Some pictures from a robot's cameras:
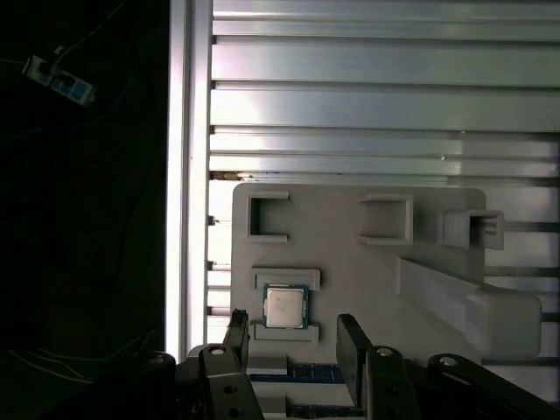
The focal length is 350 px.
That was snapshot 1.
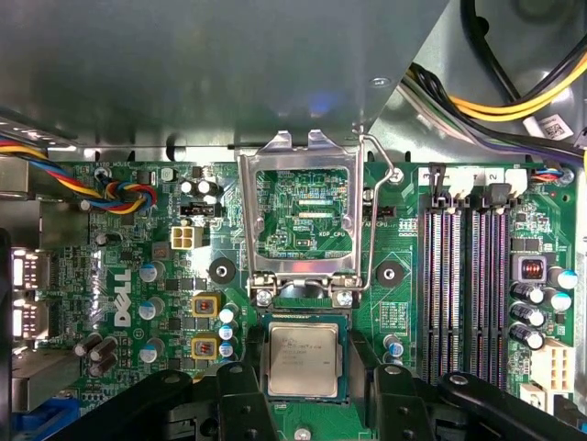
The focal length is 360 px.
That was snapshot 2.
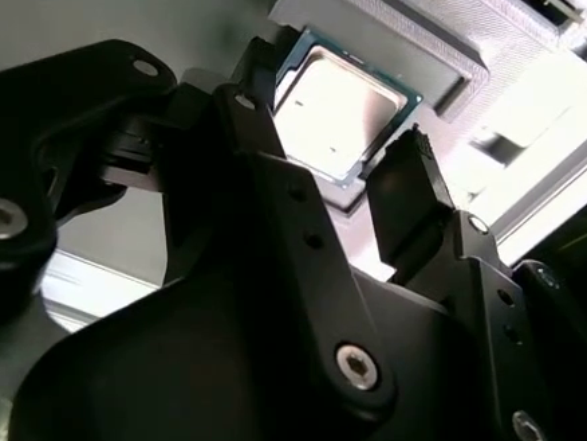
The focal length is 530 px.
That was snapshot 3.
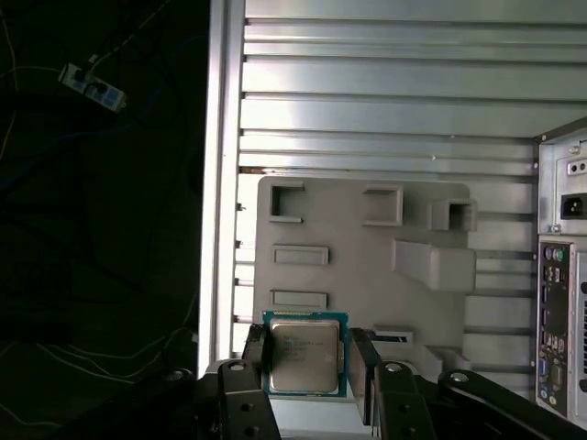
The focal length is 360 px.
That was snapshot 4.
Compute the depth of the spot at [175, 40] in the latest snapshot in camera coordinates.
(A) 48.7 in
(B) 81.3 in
A

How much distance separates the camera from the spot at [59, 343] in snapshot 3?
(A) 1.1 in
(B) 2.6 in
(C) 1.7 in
B

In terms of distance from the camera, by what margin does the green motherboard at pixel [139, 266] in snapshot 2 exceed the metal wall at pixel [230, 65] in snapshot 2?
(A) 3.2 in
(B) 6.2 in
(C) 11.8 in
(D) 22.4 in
A

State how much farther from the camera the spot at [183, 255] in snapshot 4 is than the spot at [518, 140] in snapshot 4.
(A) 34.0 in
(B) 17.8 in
A

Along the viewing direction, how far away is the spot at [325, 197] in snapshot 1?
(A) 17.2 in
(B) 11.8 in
B

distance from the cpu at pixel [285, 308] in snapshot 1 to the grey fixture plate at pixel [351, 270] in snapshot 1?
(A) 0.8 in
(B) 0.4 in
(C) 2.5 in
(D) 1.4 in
C

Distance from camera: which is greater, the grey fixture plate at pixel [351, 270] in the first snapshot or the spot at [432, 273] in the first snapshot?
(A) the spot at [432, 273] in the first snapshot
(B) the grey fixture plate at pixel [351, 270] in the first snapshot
B

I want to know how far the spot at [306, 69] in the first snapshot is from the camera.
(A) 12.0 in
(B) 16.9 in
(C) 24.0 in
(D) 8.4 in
A

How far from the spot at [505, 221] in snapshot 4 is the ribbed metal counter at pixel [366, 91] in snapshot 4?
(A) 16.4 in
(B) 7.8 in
B

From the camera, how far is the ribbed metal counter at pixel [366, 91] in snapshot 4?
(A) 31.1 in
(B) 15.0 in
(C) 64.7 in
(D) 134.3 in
B

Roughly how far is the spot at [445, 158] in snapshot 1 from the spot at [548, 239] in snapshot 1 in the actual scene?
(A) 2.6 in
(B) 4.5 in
B

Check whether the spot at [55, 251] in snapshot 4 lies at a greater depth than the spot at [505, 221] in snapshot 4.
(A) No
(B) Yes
B

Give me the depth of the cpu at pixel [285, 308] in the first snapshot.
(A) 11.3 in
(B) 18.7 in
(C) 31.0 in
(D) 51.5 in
A

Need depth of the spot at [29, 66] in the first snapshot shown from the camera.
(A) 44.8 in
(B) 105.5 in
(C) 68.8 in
A

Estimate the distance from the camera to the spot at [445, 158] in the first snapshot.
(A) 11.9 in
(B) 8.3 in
A

